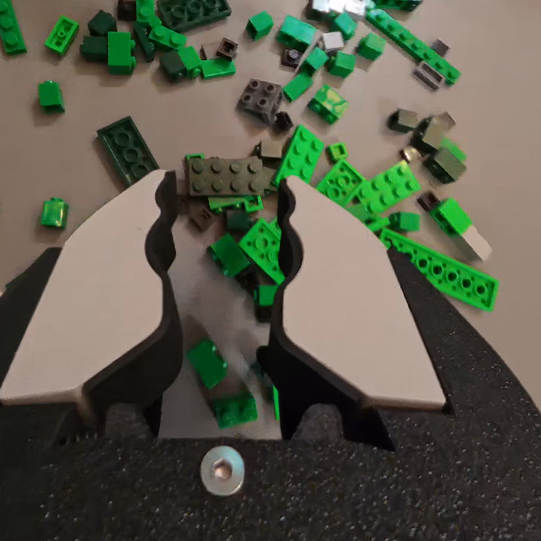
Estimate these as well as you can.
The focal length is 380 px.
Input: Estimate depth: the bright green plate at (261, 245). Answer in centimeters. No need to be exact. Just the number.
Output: 17
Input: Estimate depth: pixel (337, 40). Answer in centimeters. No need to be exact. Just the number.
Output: 17
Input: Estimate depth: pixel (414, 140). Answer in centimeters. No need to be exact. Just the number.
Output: 19
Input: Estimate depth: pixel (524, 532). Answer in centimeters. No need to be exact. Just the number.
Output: 6
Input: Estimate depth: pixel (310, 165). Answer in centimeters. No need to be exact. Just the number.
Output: 17
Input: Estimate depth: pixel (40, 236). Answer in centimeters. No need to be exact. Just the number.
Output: 15
